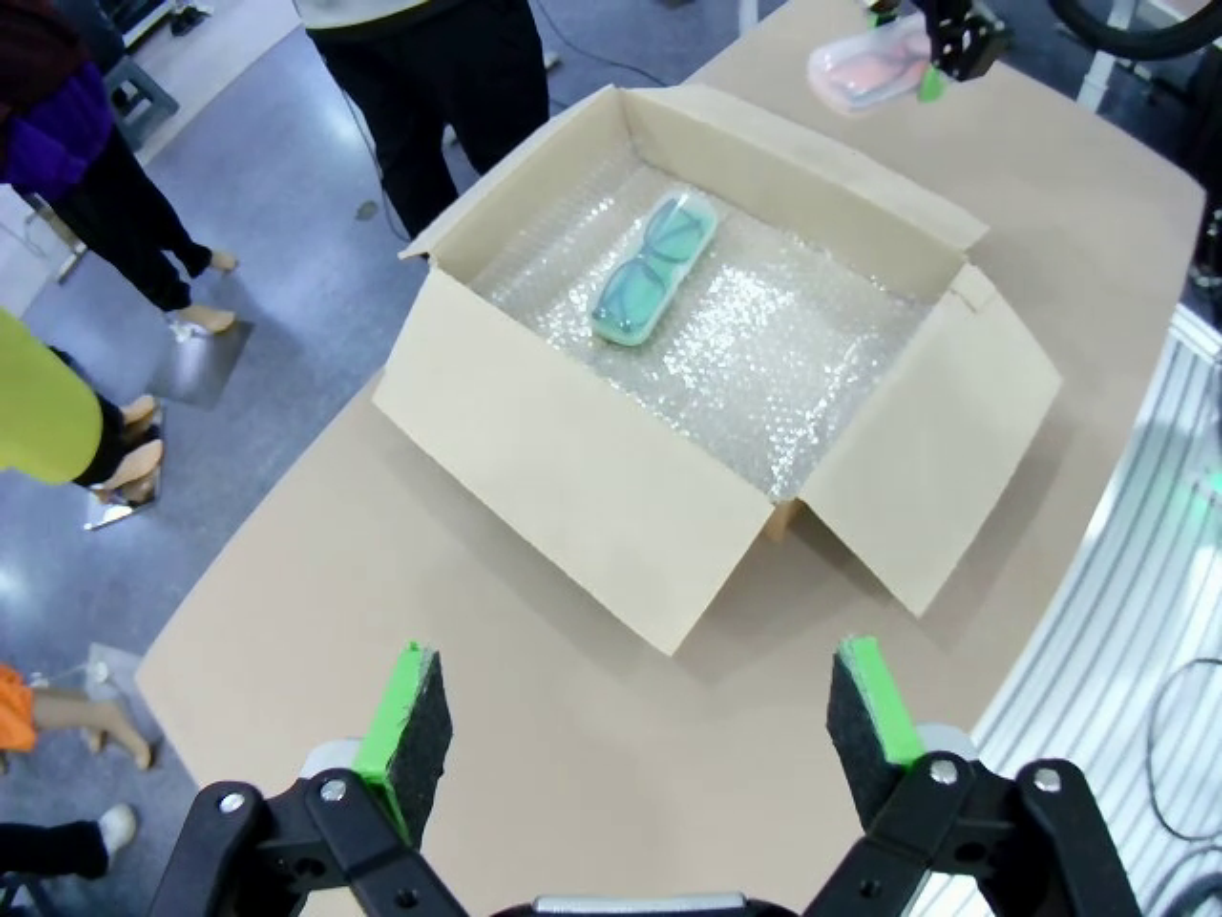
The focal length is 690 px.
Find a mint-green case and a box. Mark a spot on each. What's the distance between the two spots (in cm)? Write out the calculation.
Mint-green case: pixel (657, 266), depth ≈ 59.2 cm
Box: pixel (571, 493), depth ≈ 48.5 cm
Gap across the image ≈ 20.7 cm
Depth gap = 59.2 - 48.5 = 10.7 cm
Distance = √(gap across the image² + depth gap²) = √(20.7² + 10.7²) = 23.3 cm
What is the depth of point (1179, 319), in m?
0.663
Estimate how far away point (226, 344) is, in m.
1.923
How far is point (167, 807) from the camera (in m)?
1.380
